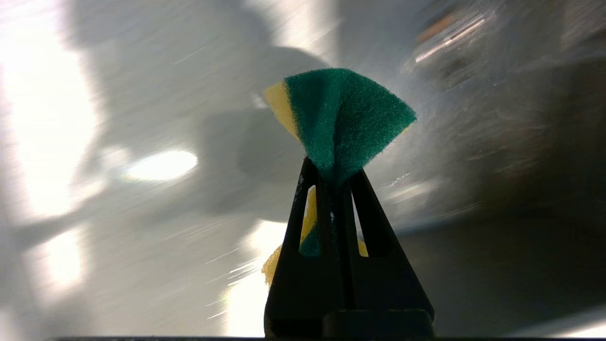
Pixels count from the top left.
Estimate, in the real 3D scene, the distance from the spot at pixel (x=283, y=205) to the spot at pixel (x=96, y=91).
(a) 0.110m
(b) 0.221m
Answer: (a) 0.110m
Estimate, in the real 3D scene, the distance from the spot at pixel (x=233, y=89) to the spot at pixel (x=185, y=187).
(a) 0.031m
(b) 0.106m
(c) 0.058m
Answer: (c) 0.058m
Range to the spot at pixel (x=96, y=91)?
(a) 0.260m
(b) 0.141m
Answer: (b) 0.141m
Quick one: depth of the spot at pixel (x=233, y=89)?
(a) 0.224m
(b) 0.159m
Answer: (b) 0.159m
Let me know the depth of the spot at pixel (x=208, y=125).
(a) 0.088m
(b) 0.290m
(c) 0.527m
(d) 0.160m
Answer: (d) 0.160m
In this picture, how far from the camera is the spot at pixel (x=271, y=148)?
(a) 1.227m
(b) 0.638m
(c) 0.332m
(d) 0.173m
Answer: (d) 0.173m
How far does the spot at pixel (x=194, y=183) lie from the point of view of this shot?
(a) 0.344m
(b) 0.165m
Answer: (b) 0.165m
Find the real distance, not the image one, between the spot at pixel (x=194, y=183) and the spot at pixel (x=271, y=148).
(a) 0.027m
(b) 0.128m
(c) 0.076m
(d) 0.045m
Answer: (d) 0.045m
